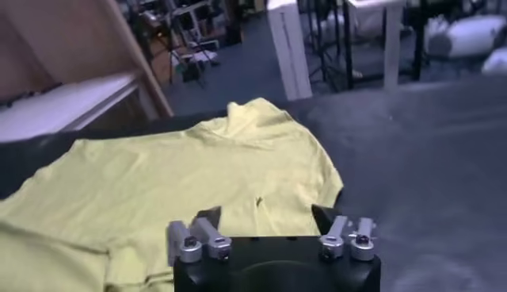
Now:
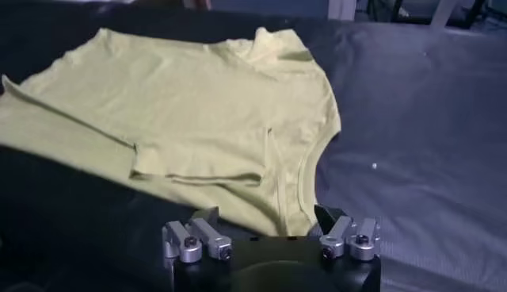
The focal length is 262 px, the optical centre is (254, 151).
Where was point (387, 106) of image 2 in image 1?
[368, 195]
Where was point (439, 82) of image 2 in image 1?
[418, 147]
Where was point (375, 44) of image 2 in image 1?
[332, 117]
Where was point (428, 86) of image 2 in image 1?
[407, 155]
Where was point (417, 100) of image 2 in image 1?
[402, 177]
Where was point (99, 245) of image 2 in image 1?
out of view
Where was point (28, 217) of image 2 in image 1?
out of view
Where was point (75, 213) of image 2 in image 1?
out of view
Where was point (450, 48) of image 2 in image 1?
[414, 105]
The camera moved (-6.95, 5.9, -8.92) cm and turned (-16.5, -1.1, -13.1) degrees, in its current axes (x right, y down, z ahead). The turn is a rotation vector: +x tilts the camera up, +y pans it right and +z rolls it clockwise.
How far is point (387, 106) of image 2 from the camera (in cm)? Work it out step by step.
In image 1: (368, 195)
Lens distortion: small
Corrected for the turn = (368, 195) rotated by (16.5, 1.1, 13.1) degrees = (367, 145)
Disparity in y = 145 - 106 = 39 px
Pixels from centre = 145 - 151 = -6 px
Depth = (focal length * move down - pixels from centre * move ahead) / disparity = (262 * 5.9 - (-6) * (-8.92)) / 39 = (1545.8 - 53.52) / 39 = 1492.28 / 39 = 38.3 cm
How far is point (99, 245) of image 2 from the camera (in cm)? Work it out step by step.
In image 1: out of view, so can't triangulate
Estimated depth ~ 28.8 cm
